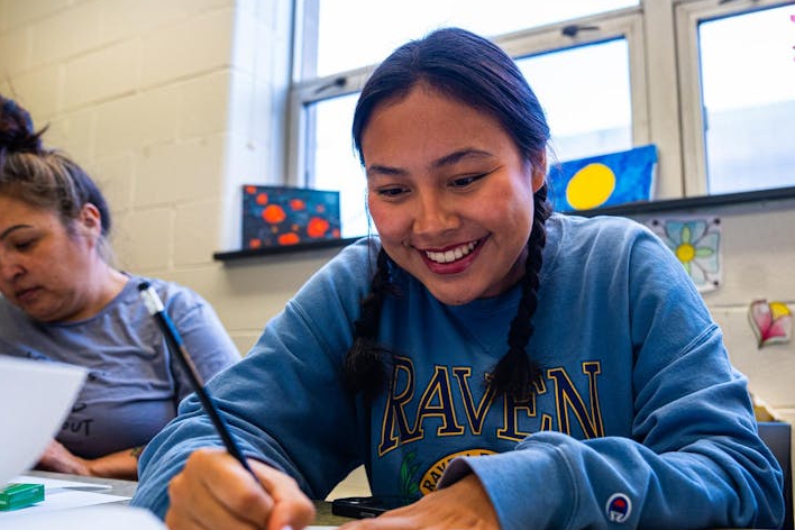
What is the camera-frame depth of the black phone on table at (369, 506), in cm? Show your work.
Edge pixels: (330, 505), (409, 503)
True size parallel to the image plane ≈ 8.4 cm
Apparent size = √((409 − 330)² + (505 − 503)²) = 79 px
Focal length ≈ 780 px
Depth = focal length × true size ÷ apparent size = 780 × 8.4 ÷ 79 = 82.9 cm
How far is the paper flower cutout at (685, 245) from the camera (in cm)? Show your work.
Edge pixels: (702, 216), (702, 294)
True size parallel to the image plane ≈ 17.0 cm
Apparent size = 294 − 216 = 78 px
Depth = focal length × true size ÷ apparent size = 780 × 17.0 ÷ 78 = 170.0 cm
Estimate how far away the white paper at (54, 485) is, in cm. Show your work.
Edge pixels: (11, 481), (112, 489)
True size parallel to the image plane ≈ 13.1 cm
Apparent size = √((112 − 11)² + (489 − 481)²) = 101 px
Depth = focal length × true size ÷ apparent size = 780 × 13.1 ÷ 101 = 101.2 cm
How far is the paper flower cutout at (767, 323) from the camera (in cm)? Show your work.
Edge pixels: (764, 299), (764, 347)
True size parallel to the image plane ≈ 10.2 cm
Apparent size = 347 − 299 = 48 px
Depth = focal length × true size ÷ apparent size = 780 × 10.2 ÷ 48 = 165.7 cm
